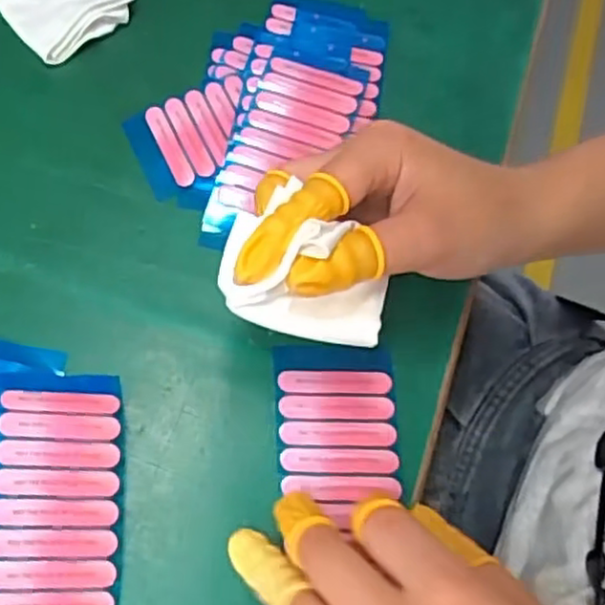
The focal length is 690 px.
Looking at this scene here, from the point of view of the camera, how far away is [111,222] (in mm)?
343

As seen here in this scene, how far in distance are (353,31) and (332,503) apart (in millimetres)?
260

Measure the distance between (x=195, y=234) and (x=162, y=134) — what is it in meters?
0.061

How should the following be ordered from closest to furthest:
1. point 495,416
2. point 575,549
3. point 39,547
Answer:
1. point 39,547
2. point 575,549
3. point 495,416

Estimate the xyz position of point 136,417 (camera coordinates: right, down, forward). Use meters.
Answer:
(-0.079, 0.053, 0.309)

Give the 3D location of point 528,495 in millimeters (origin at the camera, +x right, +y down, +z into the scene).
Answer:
(114, 102, 398)

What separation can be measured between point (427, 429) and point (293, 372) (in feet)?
0.212

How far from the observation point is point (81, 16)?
1.214 ft

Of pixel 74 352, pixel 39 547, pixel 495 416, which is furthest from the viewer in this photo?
pixel 495 416

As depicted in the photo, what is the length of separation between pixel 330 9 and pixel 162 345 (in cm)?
22.6

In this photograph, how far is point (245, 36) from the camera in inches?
15.31

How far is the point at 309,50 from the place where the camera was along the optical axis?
0.387 metres

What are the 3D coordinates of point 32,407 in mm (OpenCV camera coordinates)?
(-119, 45, 283)

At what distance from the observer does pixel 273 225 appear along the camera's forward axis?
9.96 inches

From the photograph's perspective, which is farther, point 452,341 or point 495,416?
point 495,416

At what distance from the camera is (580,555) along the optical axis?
1.190 ft

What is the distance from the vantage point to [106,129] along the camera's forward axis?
0.363 metres

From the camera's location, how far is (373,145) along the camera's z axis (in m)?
0.273

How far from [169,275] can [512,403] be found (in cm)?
24.5

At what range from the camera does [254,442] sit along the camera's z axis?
12.28 inches

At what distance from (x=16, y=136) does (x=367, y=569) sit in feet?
0.892

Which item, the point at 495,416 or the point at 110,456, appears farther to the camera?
the point at 495,416
